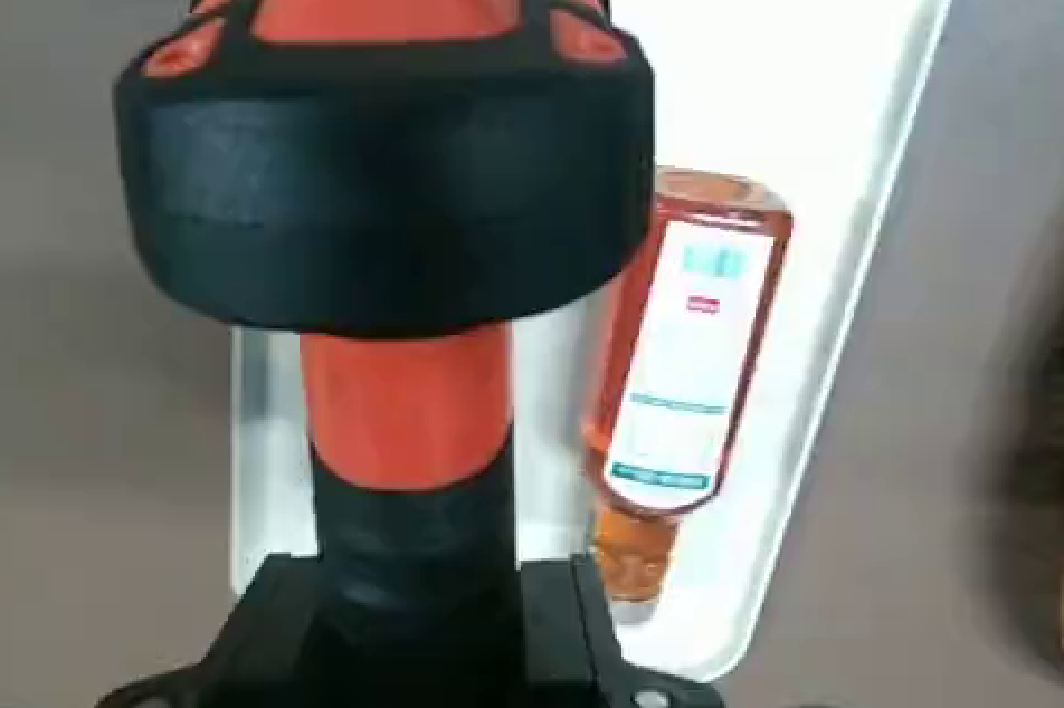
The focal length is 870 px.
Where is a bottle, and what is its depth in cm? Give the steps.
Pixel: (689, 307)
Opposite edges: (597, 375), (741, 414)
Span in pixels = √((741 - 597)² + (414 - 375)²) = 149 px
True span ≈ 5.7 cm
Depth = focal length × true span / span in pixels = 870 × 5.7 / 149 = 33.3 cm
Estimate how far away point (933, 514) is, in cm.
41.2
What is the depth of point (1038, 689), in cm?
44.9
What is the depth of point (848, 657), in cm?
44.8
